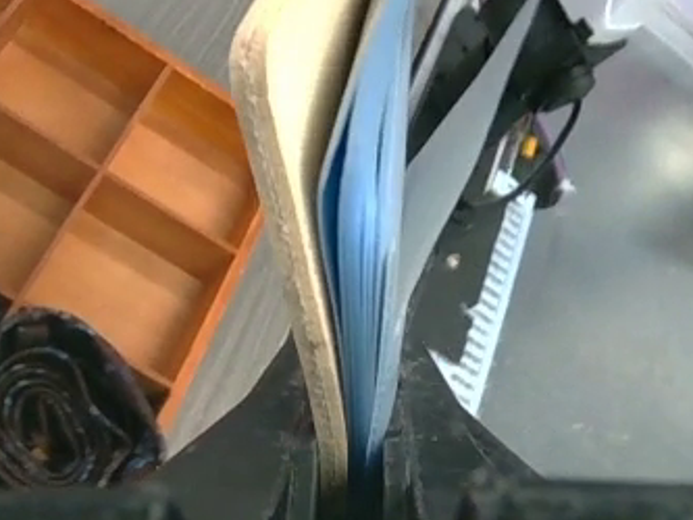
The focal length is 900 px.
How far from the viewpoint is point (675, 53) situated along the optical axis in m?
0.882

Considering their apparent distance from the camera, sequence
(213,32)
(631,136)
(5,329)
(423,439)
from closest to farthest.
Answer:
(423,439) → (5,329) → (213,32) → (631,136)

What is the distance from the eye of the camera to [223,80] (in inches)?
22.96

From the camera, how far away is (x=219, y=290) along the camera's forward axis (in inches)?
18.57

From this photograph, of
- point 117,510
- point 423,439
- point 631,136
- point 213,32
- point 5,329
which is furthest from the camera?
point 631,136

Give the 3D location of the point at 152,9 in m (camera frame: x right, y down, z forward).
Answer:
(-0.124, -0.161, 0.577)

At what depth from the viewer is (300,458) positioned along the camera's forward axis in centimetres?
9.3

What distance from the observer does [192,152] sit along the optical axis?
0.542 meters

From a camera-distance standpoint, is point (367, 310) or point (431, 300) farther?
point (431, 300)

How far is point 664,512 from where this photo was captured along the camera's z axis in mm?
34

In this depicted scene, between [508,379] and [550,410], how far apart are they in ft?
0.127

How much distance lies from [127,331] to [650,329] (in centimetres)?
41.7

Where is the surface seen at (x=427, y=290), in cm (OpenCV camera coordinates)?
(5.4, 2.0, 59.8)

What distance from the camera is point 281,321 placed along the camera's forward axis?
541mm

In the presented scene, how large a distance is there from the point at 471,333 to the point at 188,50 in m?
0.263

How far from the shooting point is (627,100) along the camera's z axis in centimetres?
80.4

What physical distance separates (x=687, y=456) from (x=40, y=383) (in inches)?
18.79

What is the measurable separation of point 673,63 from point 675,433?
0.388 meters

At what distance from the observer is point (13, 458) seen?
0.392 m

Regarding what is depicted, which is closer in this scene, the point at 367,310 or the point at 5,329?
the point at 367,310

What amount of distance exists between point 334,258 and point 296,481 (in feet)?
0.081

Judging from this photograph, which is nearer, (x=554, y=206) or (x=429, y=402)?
(x=429, y=402)

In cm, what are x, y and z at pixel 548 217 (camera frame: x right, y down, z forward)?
(15.5, -3.3, 68.9)
